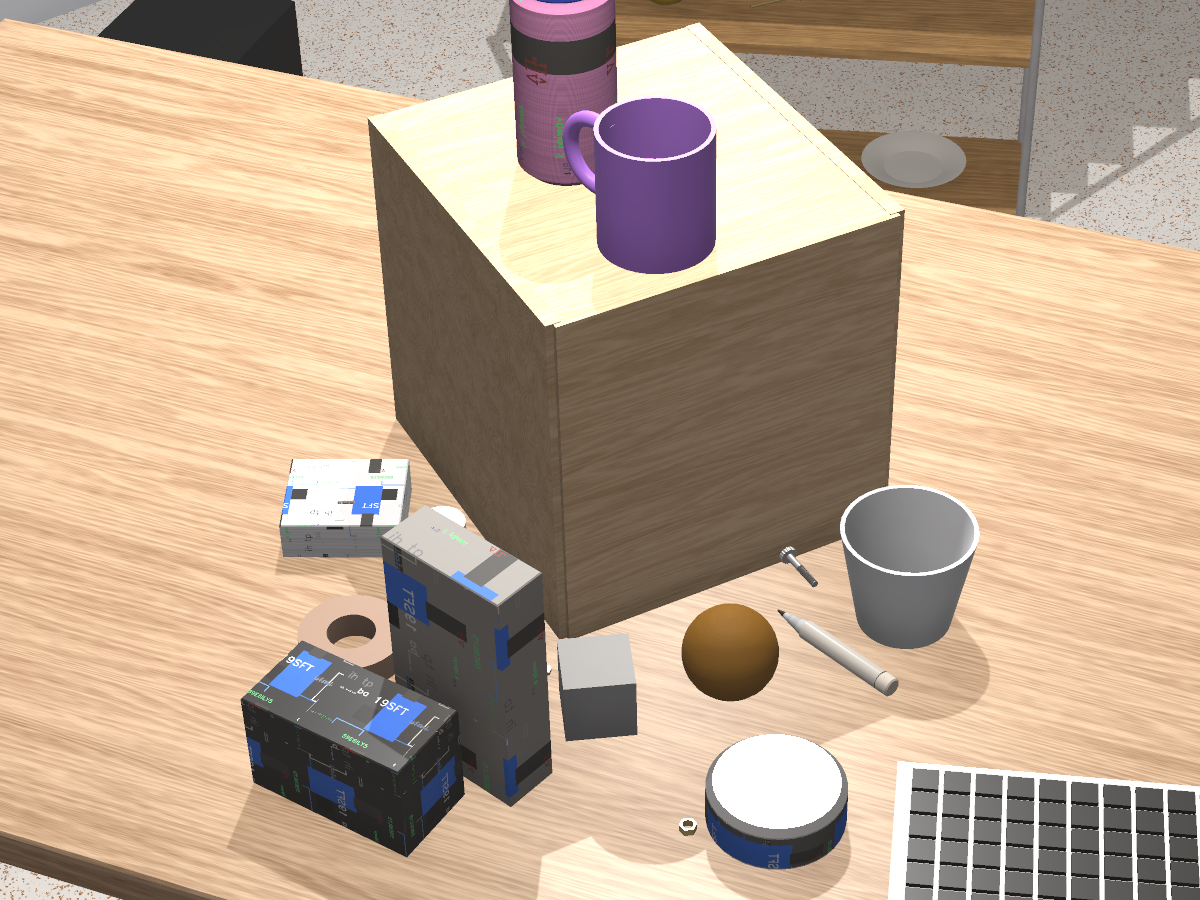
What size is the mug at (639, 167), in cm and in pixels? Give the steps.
Physical size: about 10.7 cm
Edges: (639, 97), (639, 272)
Apparent size = 272 - 97 = 175 px
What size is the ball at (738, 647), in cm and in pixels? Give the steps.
Physical size: about 6.0 cm
Edges: (687, 673), (773, 630)
Apparent size = sqrt((773 - 687)^2 + (673 - 630)^2) = 96 px
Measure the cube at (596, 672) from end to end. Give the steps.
Physical size: about 6.3 cm
Edges: (593, 636), (602, 737)
Apparent size = sqrt((602 - 593)^2 + (737 - 636)^2) = 101 px
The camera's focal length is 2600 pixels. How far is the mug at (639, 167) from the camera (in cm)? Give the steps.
Distance = focal length * physical size / apparent size = 2600 * 10.7 / 175 = 159.0 cm
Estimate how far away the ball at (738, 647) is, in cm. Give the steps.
Distance = focal length * physical size / apparent size = 2600 * 6.0 / 96 = 162.5 cm
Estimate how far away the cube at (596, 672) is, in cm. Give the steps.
Distance = focal length * physical size / apparent size = 2600 * 6.3 / 101 = 162.2 cm
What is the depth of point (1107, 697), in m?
1.64
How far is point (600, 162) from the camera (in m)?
1.55
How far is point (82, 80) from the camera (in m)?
2.26
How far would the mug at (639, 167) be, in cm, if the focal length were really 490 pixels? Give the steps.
Distance = focal length * physical size / apparent size = 490 * 10.7 / 175 = 30.0 cm
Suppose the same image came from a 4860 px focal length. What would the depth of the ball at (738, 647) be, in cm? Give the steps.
Distance = focal length * physical size / apparent size = 4860 * 6.0 / 96 = 303.8 cm
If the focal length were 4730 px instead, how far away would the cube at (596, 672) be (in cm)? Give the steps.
Distance = focal length * physical size / apparent size = 4730 * 6.3 / 101 = 295.0 cm
